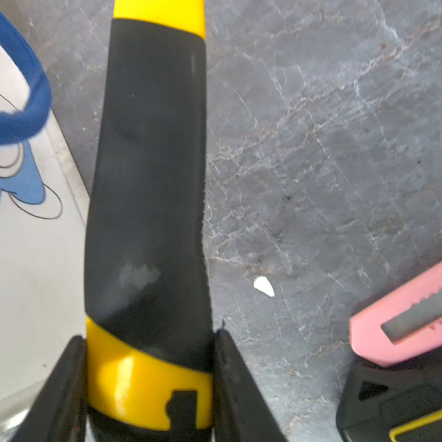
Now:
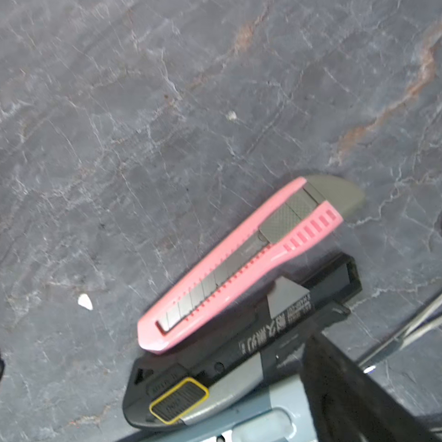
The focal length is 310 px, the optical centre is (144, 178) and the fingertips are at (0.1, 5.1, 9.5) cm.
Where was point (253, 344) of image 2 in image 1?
out of view
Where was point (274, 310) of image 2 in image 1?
out of view
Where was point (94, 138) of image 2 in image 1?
[276, 94]
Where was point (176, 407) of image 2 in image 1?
out of view
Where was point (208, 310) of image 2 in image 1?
out of view
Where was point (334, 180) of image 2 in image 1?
out of view
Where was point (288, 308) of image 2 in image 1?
out of view
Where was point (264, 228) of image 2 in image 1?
out of view
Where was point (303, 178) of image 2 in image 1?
out of view
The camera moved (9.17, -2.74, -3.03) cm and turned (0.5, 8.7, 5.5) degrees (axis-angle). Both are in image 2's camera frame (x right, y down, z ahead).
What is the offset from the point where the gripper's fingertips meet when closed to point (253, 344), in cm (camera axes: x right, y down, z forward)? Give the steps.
Match in image 1: out of view, so can't triangulate
Estimated depth ≈ 18.2 cm
Right of the camera ≈ 6.4 cm
Down from the camera ≈ 9.1 cm
From the fingertips = (right, down, depth) − fingertips = (6.4, 9.1, 18.2) − (0.1, 5.1, 9.5) = (6.3, 4.0, 8.7) cm
Between the fingers? no
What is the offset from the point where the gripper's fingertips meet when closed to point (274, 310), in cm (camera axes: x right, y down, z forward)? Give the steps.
Match in image 1: out of view, so can't triangulate
Estimated depth ≈ 18.0 cm
Right of the camera ≈ 7.5 cm
Down from the camera ≈ 7.1 cm
From the fingertips = (right, down, depth) − fingertips = (7.5, 7.1, 18.0) − (0.1, 5.1, 9.5) = (7.4, 2.0, 8.5) cm
Between the fingers? no
